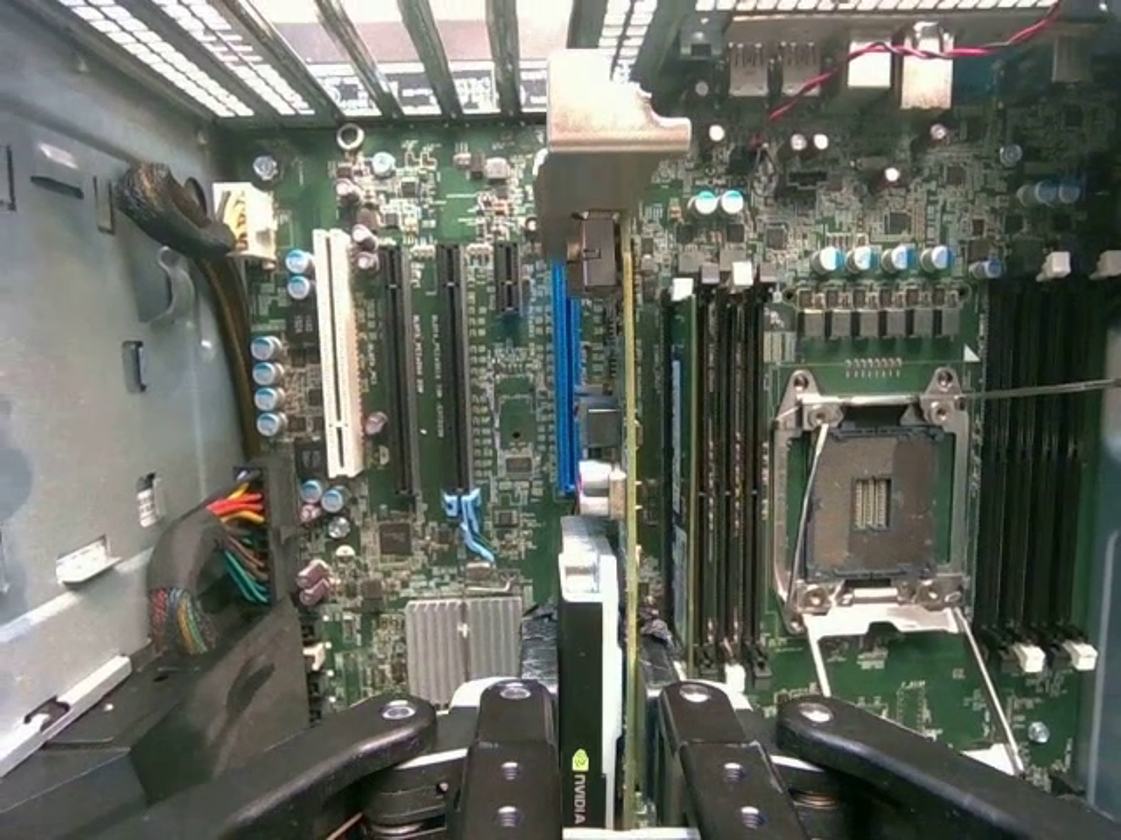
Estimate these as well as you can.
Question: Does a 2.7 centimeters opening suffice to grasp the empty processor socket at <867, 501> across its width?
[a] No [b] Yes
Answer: a

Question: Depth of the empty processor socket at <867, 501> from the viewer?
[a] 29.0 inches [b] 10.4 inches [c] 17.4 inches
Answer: b

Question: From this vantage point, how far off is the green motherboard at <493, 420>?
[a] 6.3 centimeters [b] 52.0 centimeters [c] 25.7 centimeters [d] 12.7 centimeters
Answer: c

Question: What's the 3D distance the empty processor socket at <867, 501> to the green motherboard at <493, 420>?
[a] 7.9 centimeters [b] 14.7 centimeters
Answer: b

